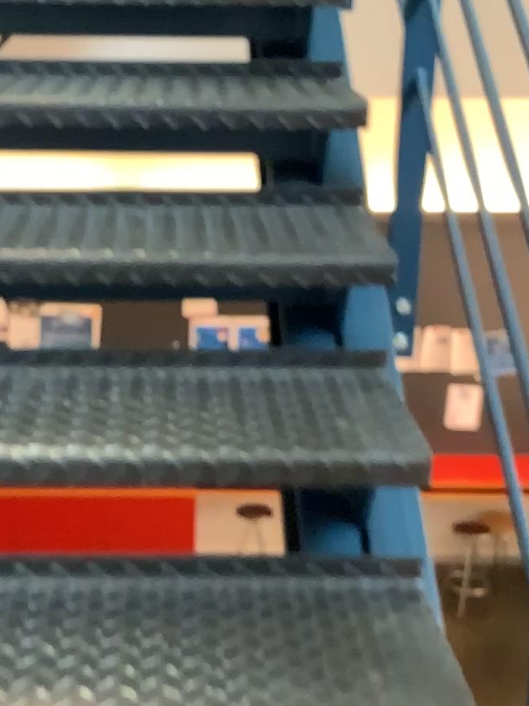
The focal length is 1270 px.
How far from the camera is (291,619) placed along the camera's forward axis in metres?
1.45

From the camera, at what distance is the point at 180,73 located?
7.22 ft

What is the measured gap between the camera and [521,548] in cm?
130

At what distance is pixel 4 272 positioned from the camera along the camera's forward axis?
1721 mm

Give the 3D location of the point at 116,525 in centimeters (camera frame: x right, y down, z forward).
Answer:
(-19, 22, 163)

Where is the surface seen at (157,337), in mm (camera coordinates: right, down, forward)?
(-152, -22, 1796)

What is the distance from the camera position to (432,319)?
1710 mm

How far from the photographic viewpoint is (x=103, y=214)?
6.10 ft

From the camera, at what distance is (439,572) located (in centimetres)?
139

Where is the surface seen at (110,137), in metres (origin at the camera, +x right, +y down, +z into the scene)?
(-0.25, -0.35, 2.05)

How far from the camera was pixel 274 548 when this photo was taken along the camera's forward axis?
174cm

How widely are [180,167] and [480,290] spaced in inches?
25.1

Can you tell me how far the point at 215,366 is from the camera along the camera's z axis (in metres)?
1.70
